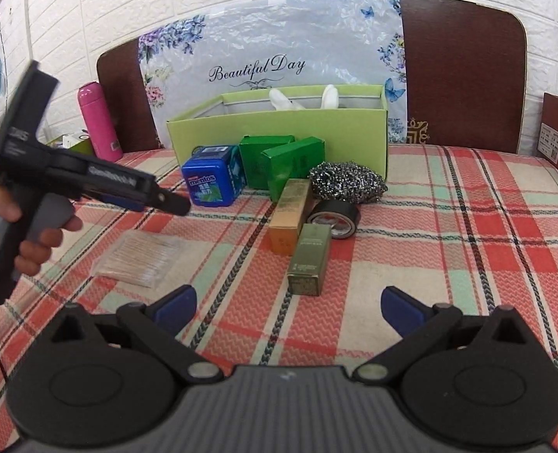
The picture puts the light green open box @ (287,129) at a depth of 0.305 m.
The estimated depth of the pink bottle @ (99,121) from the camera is 0.519 m.
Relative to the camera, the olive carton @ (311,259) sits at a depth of 0.205 m.
